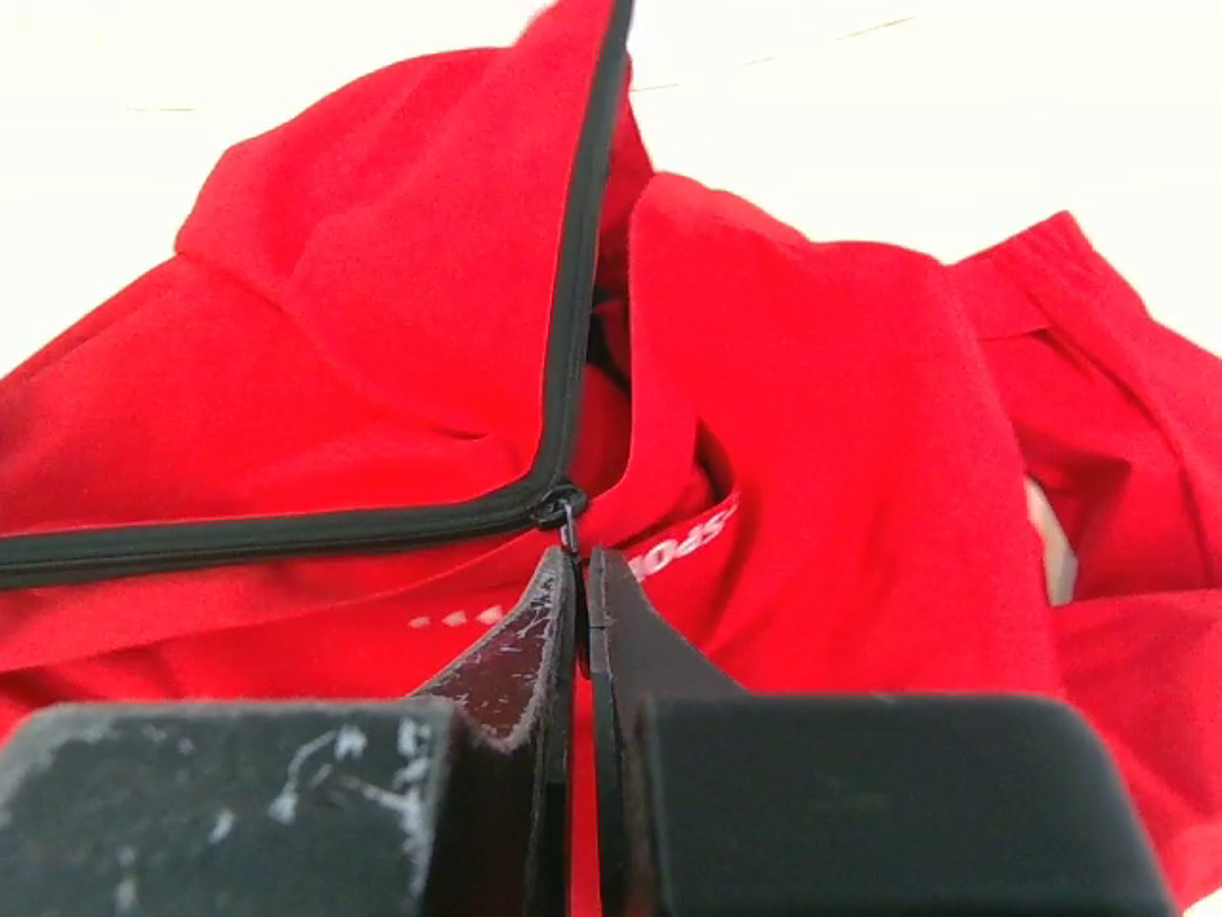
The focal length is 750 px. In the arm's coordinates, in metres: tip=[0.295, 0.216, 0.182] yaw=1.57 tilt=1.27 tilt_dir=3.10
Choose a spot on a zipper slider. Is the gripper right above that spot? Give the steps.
Zipper slider: at (560, 507)
Spot straight below the gripper: (544, 674)
Offset right in the picture ≈ -0.008 m (measured parallel to the ground, though from here the point appears right of the landing spot)
Offset up in the picture ≈ 0.010 m
Picture right, in the arm's axes = (cos(yaw), sin(yaw)) = (cos(1.57), sin(1.57)) = (0.001, 1.000)
Picture up, in the arm's axes = (-sin(yaw), cos(yaw)) = (-1.000, 0.001)
Move = offset right · picture right + offset up · picture up = -0.008 · (0.001, 1.000) + 0.010 · (-1.000, 0.001) = (-0.010, -0.008) m
Target = tip + move = (0.295, 0.216) + (-0.010, -0.008) = (0.285, 0.208) m
Distance to move = √((-0.010)² + (-0.008)²) = 0.013 m
Lined up (within 0.02 m)? 0.013 < 0.02, so yes
